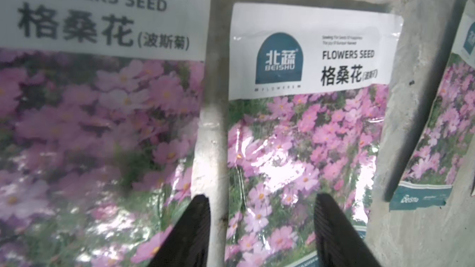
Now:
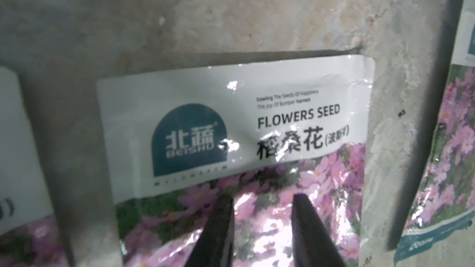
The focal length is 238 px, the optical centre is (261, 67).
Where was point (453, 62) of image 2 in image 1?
[452, 51]
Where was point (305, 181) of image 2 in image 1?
[348, 106]
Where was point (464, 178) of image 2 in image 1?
[447, 153]
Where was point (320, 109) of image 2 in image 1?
[362, 52]
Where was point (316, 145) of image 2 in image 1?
[357, 79]
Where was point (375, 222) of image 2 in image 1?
[380, 170]
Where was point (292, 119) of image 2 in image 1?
[343, 56]
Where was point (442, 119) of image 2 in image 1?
[440, 93]
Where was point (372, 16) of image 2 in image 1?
out of view
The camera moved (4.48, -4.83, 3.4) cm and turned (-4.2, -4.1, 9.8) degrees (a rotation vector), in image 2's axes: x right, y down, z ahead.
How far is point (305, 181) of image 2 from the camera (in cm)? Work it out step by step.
Match in image 1: (348, 106)
Lens distortion: small, but non-square pixels can throw off triangulation
Depth by eye ≈ 11.3 cm
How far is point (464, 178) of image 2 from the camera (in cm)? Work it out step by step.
Match in image 1: (447, 153)
Lens distortion: small, but non-square pixels can throw off triangulation
Depth by eye ≈ 18.5 cm
